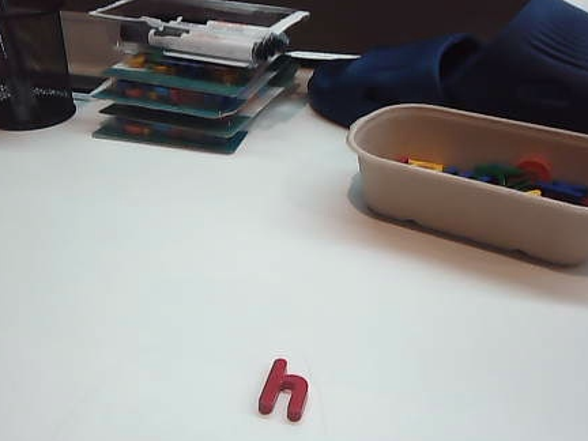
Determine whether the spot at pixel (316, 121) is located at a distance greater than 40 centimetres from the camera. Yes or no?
yes
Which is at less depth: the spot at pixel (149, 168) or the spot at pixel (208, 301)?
the spot at pixel (208, 301)
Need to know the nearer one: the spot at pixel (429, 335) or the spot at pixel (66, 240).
the spot at pixel (429, 335)
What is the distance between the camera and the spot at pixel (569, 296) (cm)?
36.9 centimetres
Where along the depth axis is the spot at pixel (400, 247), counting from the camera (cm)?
40.6 centimetres
